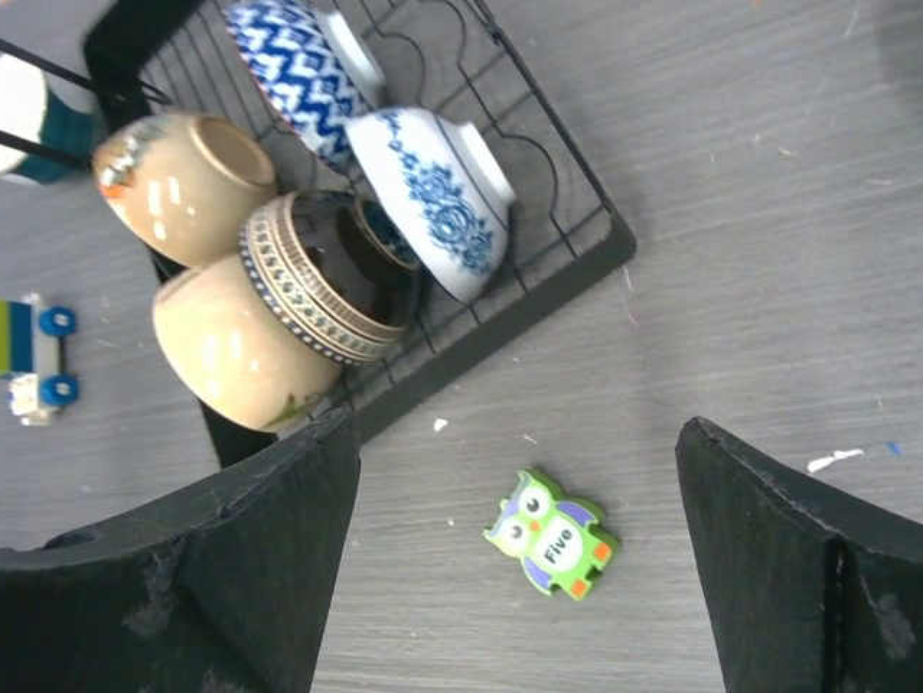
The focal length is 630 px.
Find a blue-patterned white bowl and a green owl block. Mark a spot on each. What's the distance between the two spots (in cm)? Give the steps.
Blue-patterned white bowl: at (318, 72), depth ≈ 35.6 cm
Green owl block: at (547, 533), depth ≈ 35.4 cm
Offset across the image ≈ 29.4 cm
Depth offset = 35.6 - 35.4 = 0.2 cm
Distance = √(offset across the image² + depth offset²) = √(29.4² + 0.2²) = 29.4 cm
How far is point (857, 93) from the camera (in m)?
0.33
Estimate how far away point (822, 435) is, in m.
0.32
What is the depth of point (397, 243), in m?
0.35
